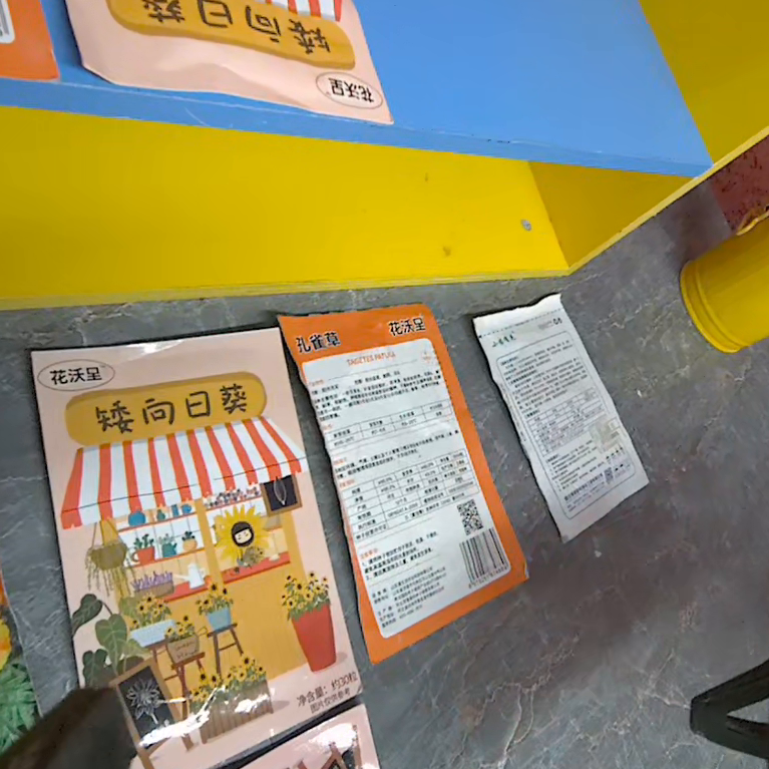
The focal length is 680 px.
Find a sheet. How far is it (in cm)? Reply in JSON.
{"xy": [209, 627], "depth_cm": 29.1}
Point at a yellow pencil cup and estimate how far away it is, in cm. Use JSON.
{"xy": [757, 289], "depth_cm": 57.3}
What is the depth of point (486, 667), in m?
0.364
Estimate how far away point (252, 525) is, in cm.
32.0
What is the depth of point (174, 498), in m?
0.304
